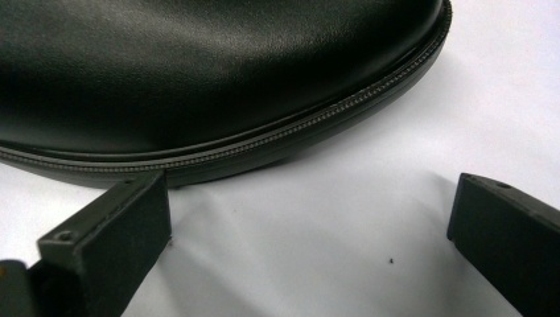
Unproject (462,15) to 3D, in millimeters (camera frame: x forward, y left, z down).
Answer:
(148, -96, -75)

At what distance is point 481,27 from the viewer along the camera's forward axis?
0.144 meters

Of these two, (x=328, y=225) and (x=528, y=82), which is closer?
(x=328, y=225)

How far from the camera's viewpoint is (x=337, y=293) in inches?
3.56

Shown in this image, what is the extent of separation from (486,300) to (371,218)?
1.64 inches

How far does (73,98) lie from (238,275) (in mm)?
71

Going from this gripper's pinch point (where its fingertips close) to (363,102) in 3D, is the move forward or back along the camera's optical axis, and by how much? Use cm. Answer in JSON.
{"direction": "back", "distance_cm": 2.2}

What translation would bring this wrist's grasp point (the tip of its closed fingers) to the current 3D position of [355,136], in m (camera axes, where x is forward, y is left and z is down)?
(0.004, -0.022, -0.015)

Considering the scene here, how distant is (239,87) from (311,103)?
0.86 inches

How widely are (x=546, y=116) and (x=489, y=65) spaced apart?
0.106 ft

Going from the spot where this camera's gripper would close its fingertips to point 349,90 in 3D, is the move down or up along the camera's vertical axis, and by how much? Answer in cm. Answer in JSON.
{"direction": "up", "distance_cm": 2.7}

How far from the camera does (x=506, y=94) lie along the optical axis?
0.125 meters

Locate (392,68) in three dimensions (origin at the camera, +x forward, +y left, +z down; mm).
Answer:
(92, -36, -29)

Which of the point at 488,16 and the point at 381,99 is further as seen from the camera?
the point at 488,16

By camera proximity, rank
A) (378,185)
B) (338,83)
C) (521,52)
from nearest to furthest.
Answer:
(338,83)
(378,185)
(521,52)

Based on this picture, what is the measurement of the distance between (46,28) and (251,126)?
5.9 cm

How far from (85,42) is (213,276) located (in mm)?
77

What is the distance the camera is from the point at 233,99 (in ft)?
0.265

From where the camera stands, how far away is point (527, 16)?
147 mm

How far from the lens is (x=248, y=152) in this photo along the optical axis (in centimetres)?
9.0

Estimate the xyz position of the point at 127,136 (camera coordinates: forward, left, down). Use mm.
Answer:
(84, 45, -6)

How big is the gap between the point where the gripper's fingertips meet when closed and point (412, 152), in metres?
0.045

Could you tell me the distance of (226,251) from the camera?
0.318 feet

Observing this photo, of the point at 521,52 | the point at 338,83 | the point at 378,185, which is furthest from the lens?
the point at 521,52

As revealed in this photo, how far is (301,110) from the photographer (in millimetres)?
88

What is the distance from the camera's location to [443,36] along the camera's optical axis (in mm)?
99

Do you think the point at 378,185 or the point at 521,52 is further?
the point at 521,52
